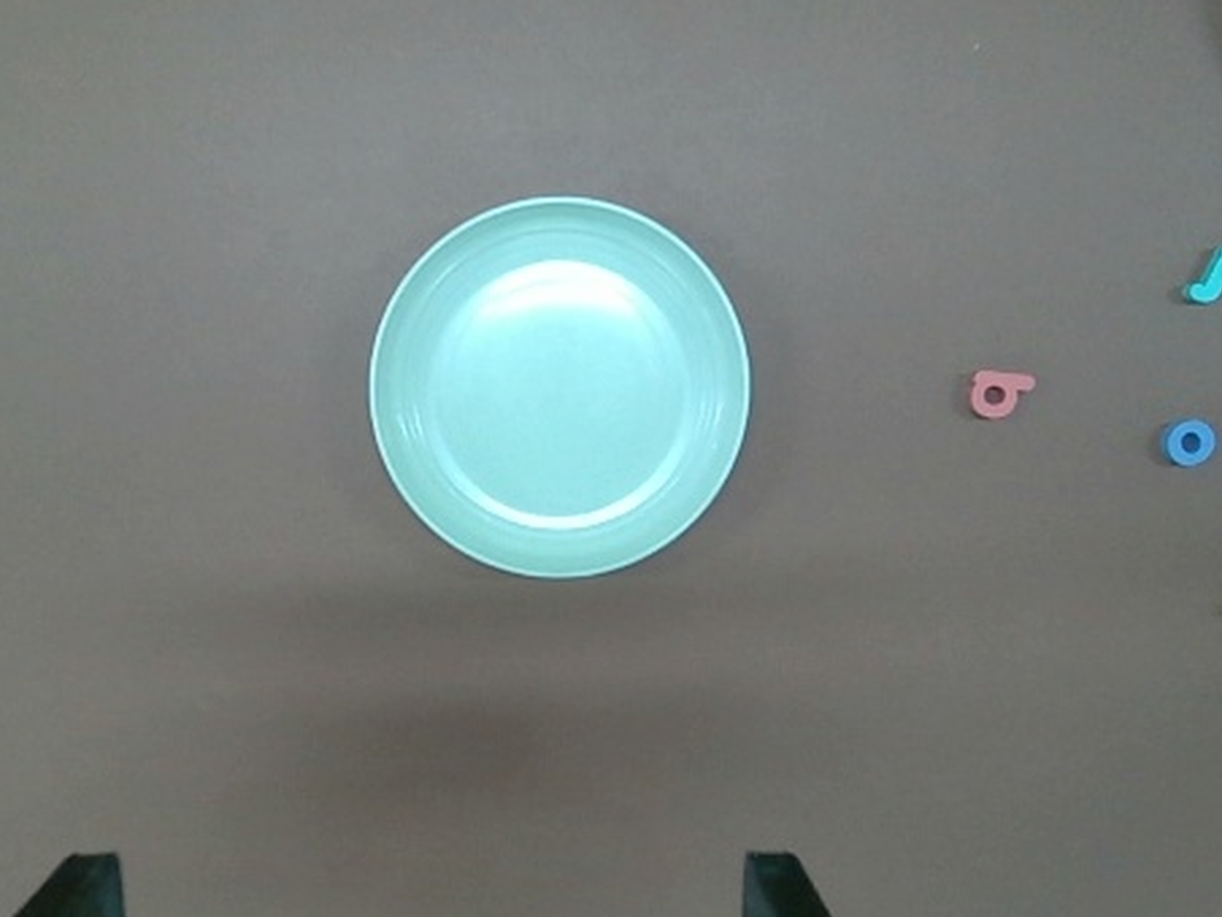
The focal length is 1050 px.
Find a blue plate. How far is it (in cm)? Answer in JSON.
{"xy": [558, 374], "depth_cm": 56.5}
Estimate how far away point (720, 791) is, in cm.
59.5
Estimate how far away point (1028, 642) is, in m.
0.58
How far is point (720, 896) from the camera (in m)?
0.60
